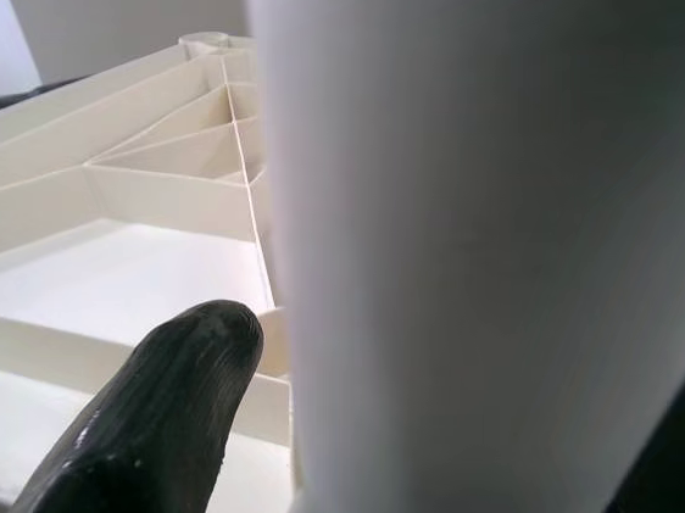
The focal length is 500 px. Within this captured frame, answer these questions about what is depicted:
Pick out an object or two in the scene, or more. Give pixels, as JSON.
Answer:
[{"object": "leg", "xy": [489, 269]}]

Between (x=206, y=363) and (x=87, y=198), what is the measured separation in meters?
0.217

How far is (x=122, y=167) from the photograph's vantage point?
0.264 meters

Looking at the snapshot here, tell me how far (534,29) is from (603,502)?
0.216 feet

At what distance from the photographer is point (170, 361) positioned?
6.7cm

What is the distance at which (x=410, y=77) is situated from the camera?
0.197ft

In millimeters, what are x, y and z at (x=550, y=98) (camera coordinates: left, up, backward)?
(-22, 17, -51)

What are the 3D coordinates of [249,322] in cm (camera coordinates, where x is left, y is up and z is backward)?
(1.6, -1.1, -8.3)

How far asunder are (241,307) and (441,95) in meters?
0.048

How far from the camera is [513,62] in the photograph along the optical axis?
51mm

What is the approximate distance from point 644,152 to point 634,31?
1.2 centimetres

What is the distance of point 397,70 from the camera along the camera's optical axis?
61mm

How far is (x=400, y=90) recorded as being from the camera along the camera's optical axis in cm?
6.1

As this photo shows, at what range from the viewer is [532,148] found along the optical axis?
0.172 feet

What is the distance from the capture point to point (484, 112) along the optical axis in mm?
54
